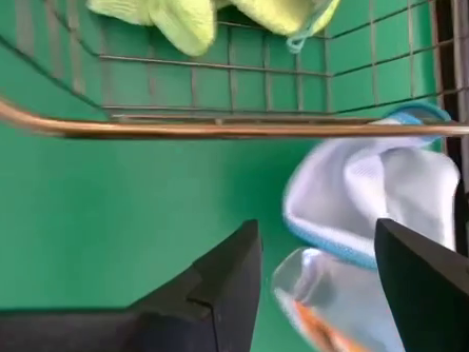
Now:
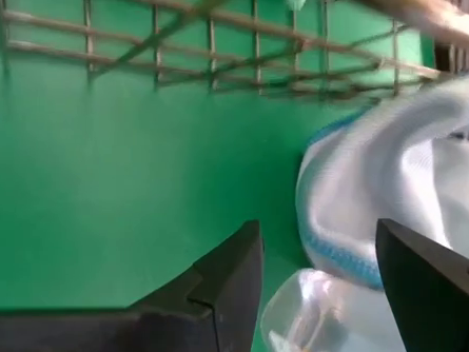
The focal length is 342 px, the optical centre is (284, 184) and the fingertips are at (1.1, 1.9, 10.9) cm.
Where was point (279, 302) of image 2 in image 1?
[286, 267]
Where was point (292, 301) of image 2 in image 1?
[295, 267]
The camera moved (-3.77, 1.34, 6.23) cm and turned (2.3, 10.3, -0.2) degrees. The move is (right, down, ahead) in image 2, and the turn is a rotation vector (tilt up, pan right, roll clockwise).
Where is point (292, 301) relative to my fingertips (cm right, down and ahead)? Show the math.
Same point in image 1: (295, 267)
Lens distortion: small
With the camera's turn undone = (295, 267) rotated by (-2.3, -10.3, 0.2) degrees = (233, 283)
Disparity in x = 233 - 292 = -59 px
Pixels from centre = 233 - 284 = -51 px
Depth = (focal length · move right - pixels from centre · move ahead) / disparity = (342 · (-3.77) - (-51) · 6.23) / (-59) = (-1289.34 - (-317.73)) / (-59) = -971.61 / (-59) = 16.5 cm
Right of the camera = (x - centre x) · depth / focal length = (292 - 284) · 16.5 / 342 = 0.4 cm
Down from the camera = (y - centre y) · depth / focal length = (301 - 184) · 16.5 / 342 = 5.6 cm
From the fingertips = (right, down, depth) - fingertips = (0.4, 5.6, 16.5) - (1.1, 1.9, 10.9) = (-0.7, 3.7, 5.6) cm
Is that point where the fingertips would close? no
